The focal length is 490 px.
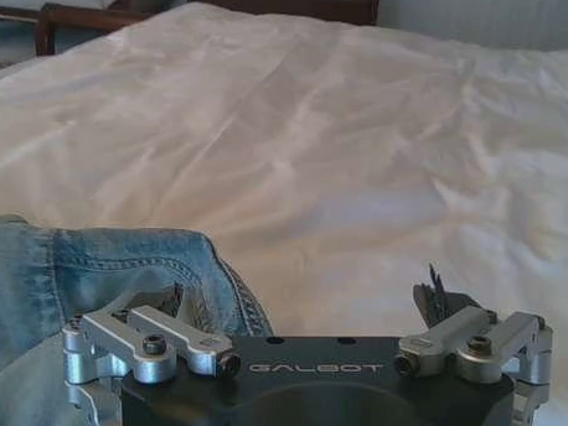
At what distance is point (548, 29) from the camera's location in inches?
117.79

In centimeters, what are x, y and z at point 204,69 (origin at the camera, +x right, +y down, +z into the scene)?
(-15.6, -27.9, 92.5)

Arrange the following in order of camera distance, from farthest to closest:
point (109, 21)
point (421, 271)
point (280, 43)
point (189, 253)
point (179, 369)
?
point (109, 21)
point (280, 43)
point (421, 271)
point (189, 253)
point (179, 369)

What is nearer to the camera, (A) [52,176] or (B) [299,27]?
(A) [52,176]

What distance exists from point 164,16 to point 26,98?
0.63 metres

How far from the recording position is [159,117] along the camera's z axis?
718 mm

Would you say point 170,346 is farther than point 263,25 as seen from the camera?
No

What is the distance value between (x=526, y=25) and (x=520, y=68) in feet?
7.35

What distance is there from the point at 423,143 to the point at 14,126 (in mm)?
582

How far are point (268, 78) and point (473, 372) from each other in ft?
2.73

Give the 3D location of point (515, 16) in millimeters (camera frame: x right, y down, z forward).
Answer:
(1460, -1243, 2996)

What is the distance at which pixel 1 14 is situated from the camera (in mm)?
2915

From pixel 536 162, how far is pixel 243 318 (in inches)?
20.72

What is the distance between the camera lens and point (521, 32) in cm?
303.6

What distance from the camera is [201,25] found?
1.23 metres

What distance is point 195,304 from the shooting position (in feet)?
1.10

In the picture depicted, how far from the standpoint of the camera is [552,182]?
0.61 m

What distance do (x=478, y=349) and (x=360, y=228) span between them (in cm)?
40.1

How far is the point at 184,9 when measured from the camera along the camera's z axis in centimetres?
135.8

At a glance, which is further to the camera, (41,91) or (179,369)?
(41,91)

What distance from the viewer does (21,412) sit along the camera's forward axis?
289mm

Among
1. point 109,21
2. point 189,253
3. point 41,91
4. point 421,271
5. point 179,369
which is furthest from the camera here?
point 109,21

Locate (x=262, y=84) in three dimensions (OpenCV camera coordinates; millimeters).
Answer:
(-39, -231, 857)
